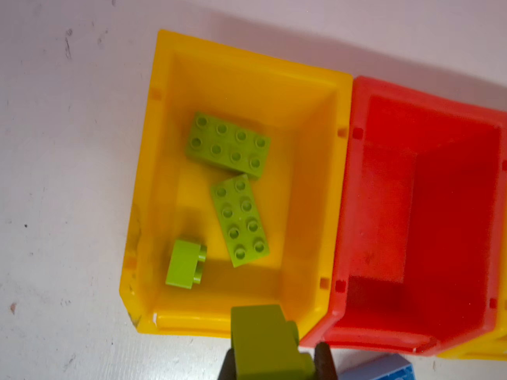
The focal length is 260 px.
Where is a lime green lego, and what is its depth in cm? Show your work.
Position in the image: (224, 145)
Opposite edges: (190, 133), (266, 157)
Span in pixels = √((266 - 190)² + (157 - 133)²) = 80 px
Real span ≈ 6.3 cm
Distance from the camera = focal length · real span / span in pixels = 260 · 6.3 / 80 = 20.5 cm
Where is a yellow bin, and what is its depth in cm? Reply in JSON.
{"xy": [286, 100], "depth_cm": 18.6}
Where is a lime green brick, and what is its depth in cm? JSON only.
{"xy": [273, 370], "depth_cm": 7.6}
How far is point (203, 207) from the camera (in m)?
0.23
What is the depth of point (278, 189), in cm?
23.5
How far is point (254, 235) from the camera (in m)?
0.21
